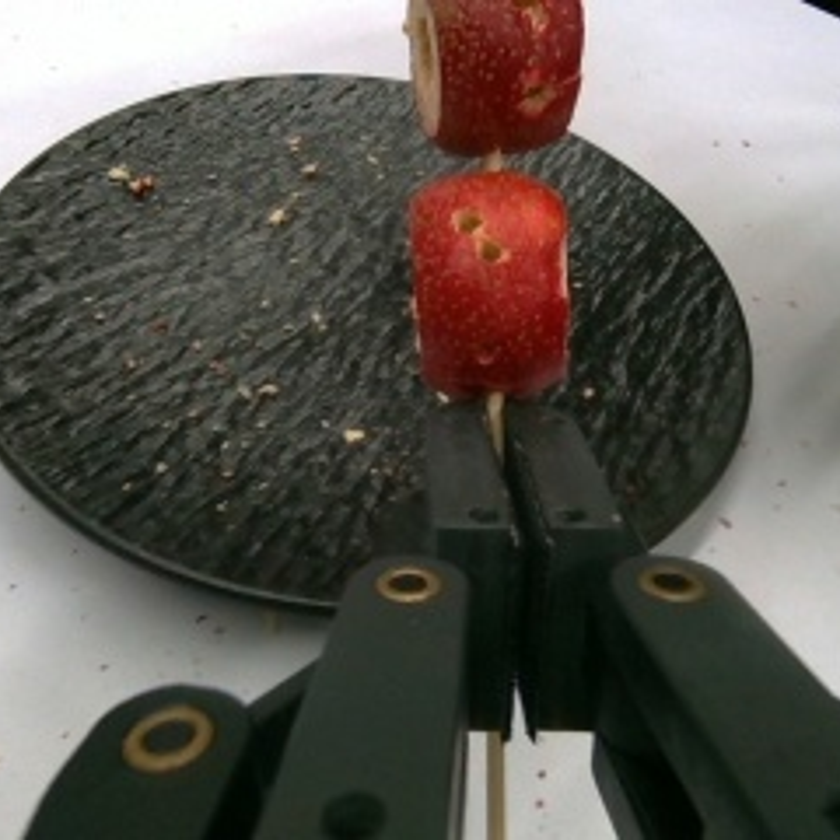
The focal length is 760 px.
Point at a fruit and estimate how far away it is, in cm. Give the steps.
Location: (491, 302)
Edges: (485, 172), (494, 389)
Size in the image = √((494 − 485)² + (389 − 172)²) = 217 px
Real size ≈ 2.6 cm
Depth = focal length × real size / size in the image = 760 × 2.6 / 217 = 9.1 cm
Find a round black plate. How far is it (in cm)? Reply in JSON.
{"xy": [197, 397], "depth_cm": 18.3}
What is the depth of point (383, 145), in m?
0.263
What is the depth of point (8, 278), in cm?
18.9
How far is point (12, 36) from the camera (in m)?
0.306
